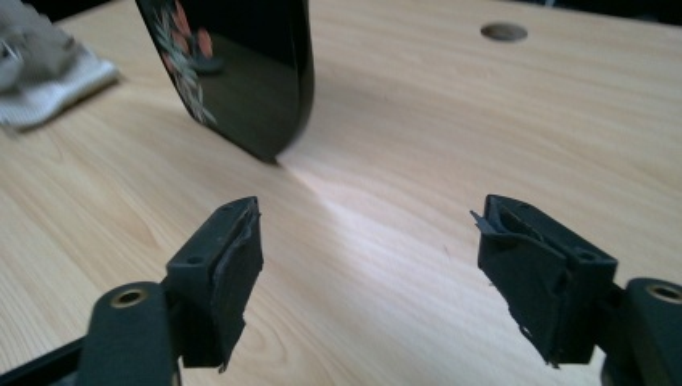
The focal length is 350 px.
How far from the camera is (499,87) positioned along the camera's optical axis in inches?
12.26

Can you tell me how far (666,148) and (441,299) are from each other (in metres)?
0.21

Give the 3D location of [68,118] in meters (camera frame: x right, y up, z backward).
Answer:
(-0.260, 0.071, -0.332)

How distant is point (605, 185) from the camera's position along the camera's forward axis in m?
0.23

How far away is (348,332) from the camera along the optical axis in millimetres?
177

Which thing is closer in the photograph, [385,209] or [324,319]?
[324,319]

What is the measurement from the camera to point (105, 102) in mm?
346

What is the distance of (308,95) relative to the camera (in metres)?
0.20

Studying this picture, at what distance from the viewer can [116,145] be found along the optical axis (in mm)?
297

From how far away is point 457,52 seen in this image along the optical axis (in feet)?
1.18

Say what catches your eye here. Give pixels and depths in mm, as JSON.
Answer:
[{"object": "tray", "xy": [242, 73], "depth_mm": 215}]

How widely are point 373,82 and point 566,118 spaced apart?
6.48 inches

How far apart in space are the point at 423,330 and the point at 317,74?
10.42 inches

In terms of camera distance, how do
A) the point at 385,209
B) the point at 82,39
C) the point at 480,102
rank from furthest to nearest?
the point at 82,39 → the point at 480,102 → the point at 385,209

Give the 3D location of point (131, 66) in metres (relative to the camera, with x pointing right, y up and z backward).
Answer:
(-0.236, 0.143, -0.393)

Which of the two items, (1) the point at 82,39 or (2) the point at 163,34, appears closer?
(2) the point at 163,34

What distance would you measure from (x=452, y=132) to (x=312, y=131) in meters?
0.11

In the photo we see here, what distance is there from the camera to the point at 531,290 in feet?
0.25
